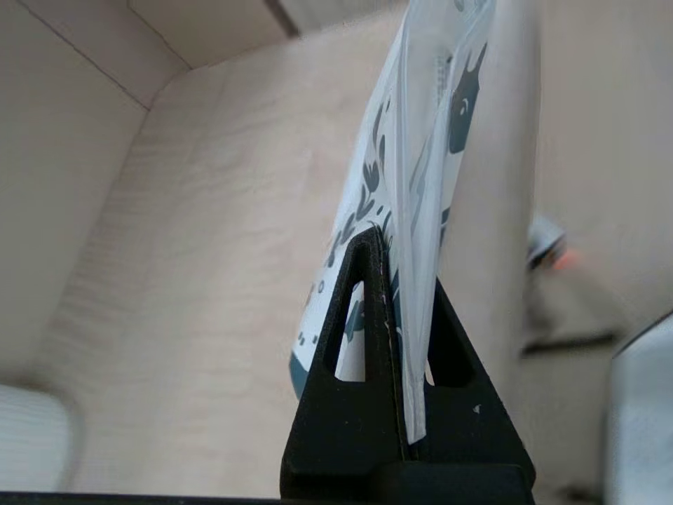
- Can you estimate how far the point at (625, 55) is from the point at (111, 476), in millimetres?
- 1312 millimetres
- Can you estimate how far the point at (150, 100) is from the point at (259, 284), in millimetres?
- 293 millimetres
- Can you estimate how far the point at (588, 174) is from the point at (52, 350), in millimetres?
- 1037 millimetres
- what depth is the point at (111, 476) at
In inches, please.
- 11.1 inches
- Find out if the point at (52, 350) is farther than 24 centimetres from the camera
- yes
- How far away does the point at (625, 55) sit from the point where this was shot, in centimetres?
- 108.9 centimetres
